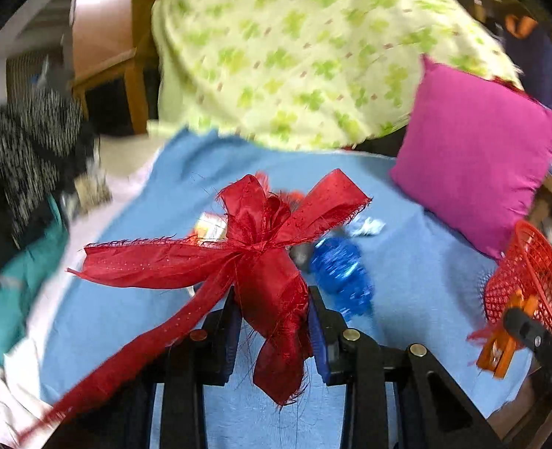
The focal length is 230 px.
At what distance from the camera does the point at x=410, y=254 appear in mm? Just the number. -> 354
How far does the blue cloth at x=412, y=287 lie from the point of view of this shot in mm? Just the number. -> 302
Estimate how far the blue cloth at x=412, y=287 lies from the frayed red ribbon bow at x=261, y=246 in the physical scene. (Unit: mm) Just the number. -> 305
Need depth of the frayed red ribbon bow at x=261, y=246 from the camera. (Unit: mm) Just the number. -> 113
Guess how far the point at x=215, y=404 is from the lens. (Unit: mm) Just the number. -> 189
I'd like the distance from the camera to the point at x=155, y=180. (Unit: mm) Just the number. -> 565
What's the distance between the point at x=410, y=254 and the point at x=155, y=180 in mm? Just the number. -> 639
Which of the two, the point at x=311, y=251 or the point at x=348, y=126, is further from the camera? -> point at x=348, y=126
